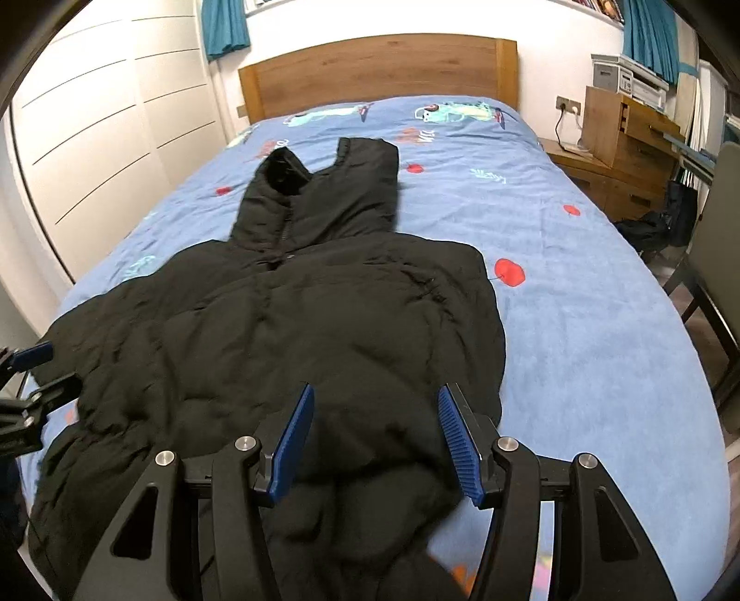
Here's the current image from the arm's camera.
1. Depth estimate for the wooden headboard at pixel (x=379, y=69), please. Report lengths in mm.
1057
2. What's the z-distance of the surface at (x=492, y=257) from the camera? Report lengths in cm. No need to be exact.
39
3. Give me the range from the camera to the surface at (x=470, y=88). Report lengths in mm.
1047
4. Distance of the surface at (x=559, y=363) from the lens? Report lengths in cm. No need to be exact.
26
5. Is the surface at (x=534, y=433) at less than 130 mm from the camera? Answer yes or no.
no
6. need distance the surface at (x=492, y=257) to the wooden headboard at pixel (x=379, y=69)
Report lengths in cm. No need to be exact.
134
